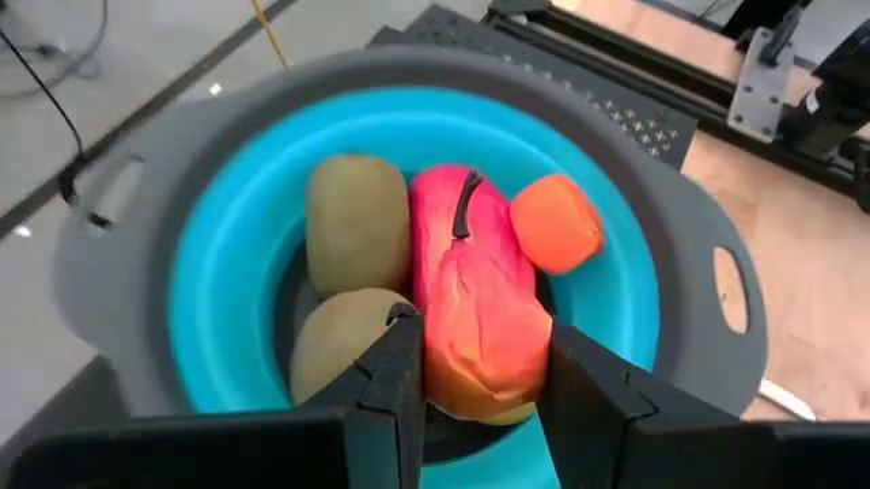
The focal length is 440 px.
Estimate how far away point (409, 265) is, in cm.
19.3
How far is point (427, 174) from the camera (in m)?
0.21
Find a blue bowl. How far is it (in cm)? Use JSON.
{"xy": [418, 127], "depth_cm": 21.3}
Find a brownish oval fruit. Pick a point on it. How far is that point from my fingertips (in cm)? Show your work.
Where the fingertips would meet: pixel (479, 325), depth ≈ 11.0 cm
Brownish oval fruit: pixel (358, 222), depth ≈ 18.0 cm
Forward = object depth − fingertip depth = 18.0 − 11.0 = 7.0 cm
Right of the fingertips ≈ -4.3 cm
Down from the fingertips ≈ -3.0 cm
Distance = √(forward² + right² + down²) = √(7.0² + (-4.3)² + (-3.0)²) = 8.7 cm
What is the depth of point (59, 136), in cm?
141.8
